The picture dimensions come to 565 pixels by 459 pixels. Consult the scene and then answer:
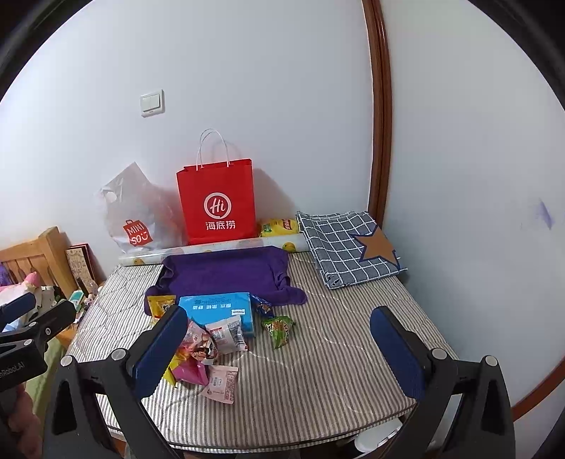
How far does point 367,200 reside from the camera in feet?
2.757

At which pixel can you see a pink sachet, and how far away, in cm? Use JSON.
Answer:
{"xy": [222, 383], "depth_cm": 28.0}

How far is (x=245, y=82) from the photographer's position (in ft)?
1.959

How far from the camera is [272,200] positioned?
2.582ft

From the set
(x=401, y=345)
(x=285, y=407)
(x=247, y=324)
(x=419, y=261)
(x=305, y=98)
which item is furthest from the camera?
(x=305, y=98)

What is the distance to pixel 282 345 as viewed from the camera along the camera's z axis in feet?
1.225

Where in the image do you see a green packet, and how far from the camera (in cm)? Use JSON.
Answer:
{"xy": [280, 327], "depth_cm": 36.4}

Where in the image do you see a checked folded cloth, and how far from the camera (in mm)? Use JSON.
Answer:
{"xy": [349, 247], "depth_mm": 641}

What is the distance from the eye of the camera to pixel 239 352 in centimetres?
35.8

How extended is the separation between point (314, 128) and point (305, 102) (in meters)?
0.101

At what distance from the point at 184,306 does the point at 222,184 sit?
1.186ft

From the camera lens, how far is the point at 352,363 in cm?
32.9

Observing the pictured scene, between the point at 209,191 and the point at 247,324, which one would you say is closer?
the point at 247,324

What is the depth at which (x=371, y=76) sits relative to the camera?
626mm

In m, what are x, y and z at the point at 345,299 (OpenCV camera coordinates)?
(0.152, 0.166, 0.492)

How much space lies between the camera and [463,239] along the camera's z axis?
412 millimetres

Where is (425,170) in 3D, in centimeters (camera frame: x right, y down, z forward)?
(42.8, -18.4, 53.8)

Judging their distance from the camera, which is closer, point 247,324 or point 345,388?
point 345,388

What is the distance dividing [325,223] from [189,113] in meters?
0.595

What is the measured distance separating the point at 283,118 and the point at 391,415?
0.824 meters
